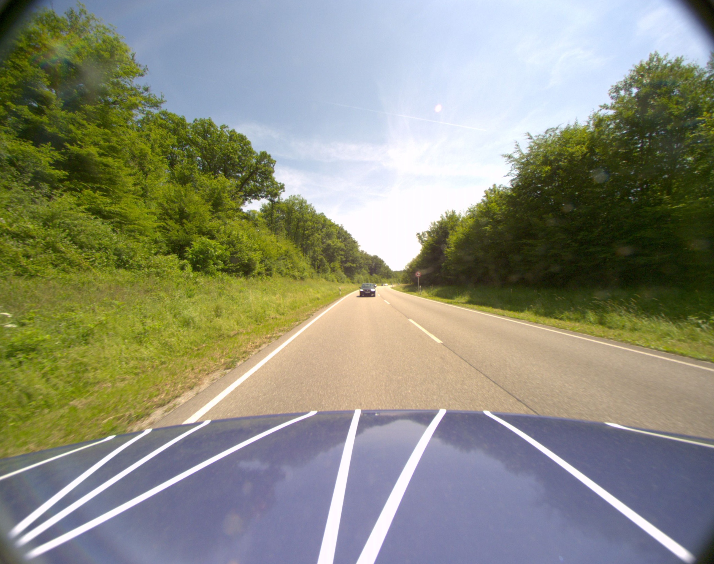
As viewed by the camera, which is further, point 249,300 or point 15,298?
point 249,300

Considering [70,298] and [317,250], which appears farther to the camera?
[317,250]

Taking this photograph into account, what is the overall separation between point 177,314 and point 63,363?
16.8 feet

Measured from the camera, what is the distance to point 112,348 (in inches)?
210

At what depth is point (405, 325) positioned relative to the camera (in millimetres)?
9615

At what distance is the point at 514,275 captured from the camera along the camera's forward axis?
76.6ft

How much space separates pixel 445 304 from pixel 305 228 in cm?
4737

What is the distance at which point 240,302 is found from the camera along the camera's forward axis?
44.7 feet

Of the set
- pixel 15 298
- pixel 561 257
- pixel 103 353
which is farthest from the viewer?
pixel 561 257

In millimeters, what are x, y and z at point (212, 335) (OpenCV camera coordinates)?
(-4441, 1533, 7644)

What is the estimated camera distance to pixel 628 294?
10866mm

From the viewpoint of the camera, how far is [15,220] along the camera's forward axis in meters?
8.07

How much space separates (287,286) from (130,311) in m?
17.8

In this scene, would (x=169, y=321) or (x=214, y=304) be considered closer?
(x=169, y=321)

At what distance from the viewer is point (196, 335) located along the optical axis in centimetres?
784

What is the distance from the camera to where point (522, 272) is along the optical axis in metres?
19.7

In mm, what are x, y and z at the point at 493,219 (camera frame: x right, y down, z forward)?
(12868, -6241, 23937)

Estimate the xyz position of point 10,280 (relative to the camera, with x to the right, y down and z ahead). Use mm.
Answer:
(-9184, -123, 6614)

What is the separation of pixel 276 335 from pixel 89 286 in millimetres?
6271

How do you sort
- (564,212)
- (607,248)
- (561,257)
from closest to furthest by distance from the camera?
(607,248) < (561,257) < (564,212)

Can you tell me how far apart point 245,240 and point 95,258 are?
475 inches

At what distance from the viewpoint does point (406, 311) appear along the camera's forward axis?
14.0m

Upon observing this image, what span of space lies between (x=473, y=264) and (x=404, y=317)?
20.7 meters
